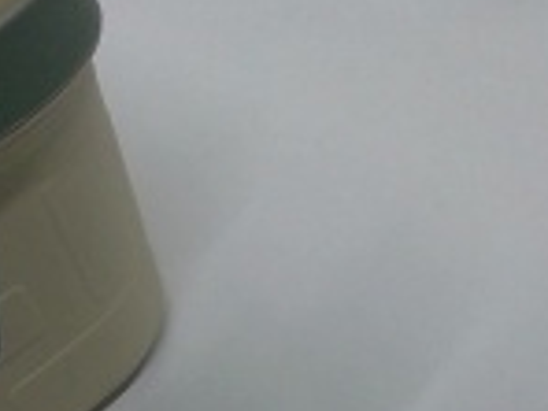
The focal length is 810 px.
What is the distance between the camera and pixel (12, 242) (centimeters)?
Pixel (12, 242) sits about 14.0 cm away.
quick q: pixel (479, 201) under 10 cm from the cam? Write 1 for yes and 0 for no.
0
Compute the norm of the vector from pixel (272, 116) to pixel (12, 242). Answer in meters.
I get 0.125 m.
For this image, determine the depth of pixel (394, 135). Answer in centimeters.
Close to 23.2 cm.
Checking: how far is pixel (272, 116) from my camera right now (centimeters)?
Pixel (272, 116) sits about 25.2 cm away.
